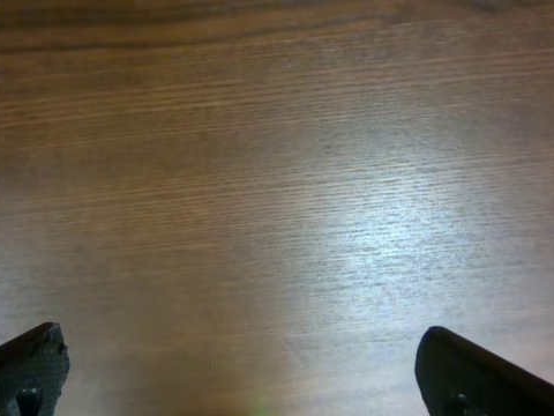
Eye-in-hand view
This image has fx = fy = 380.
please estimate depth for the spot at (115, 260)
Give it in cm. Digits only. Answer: 20.4
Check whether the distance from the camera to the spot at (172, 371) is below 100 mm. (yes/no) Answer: no
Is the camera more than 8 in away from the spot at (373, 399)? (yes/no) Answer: yes
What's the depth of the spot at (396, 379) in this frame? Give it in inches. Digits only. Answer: 11.1
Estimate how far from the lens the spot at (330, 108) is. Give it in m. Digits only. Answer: 0.185
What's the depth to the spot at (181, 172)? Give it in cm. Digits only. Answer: 18.8
